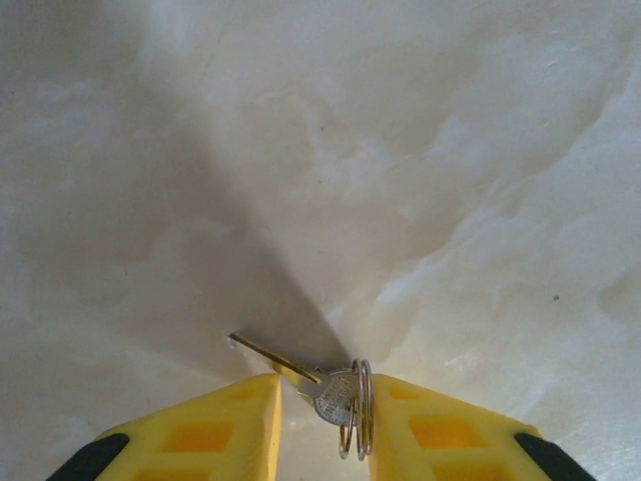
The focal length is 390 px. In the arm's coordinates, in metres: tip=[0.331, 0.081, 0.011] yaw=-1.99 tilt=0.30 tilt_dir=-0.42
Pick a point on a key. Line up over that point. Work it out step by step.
Key: at (331, 391)
Where the gripper would land: (326, 389)
Gap right in the image ≈ 0.001 m
Gap up in the image ≈ 0.003 m
Image right, in the arm's axes = (cos(yaw), sin(yaw)) = (cos(-1.99), sin(-1.99)) = (-0.407, -0.913)
Image up, in the arm's axes = (-sin(yaw), cos(yaw)) = (0.913, -0.407)
Move = gap right × image right + gap up × image up = 0.001 × (-0.407, -0.913) + 0.003 × (0.913, -0.407) = (0.002, -0.002) m
Goal = tip + move = (0.331, 0.081) + (0.002, -0.002) = (0.333, 0.079) m
Length of the move = √(0.002² + (-0.002)²) = 0.003 m
Already lined up (within 0.02 m)? 0.003 < 0.02, so yes
